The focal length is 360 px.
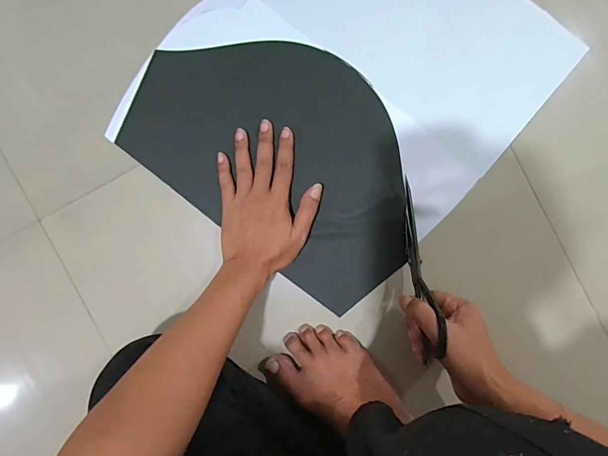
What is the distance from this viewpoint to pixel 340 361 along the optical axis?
18.55 inches

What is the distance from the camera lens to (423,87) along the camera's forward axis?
1.515 feet

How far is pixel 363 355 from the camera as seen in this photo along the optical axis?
47.3 centimetres

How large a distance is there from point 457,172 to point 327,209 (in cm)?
17.1

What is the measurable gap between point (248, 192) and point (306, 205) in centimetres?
7.6

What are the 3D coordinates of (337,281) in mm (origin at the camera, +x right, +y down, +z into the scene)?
(44, 70, 477)

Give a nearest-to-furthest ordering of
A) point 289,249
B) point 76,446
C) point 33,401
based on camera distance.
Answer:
point 76,446 → point 289,249 → point 33,401

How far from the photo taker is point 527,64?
44.6 cm

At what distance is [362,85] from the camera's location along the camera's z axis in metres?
0.46

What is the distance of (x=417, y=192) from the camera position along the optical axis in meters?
0.47

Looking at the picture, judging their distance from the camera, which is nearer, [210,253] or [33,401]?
[210,253]

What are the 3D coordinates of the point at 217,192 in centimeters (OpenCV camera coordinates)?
(-11.3, -4.6, 47.5)

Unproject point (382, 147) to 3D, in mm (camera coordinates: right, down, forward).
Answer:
(101, -104, 470)

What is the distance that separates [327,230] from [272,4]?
0.29m

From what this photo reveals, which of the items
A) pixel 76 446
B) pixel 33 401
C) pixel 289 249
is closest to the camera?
pixel 76 446

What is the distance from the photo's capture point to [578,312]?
0.47 m

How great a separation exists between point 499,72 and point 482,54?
0.03m

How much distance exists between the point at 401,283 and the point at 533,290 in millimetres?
172

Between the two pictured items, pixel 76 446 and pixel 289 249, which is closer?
pixel 76 446

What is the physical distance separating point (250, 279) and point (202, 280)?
0.316 ft

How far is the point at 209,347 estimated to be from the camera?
33.9cm

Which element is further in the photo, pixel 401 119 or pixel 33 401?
pixel 33 401

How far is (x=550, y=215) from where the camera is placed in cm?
46.6
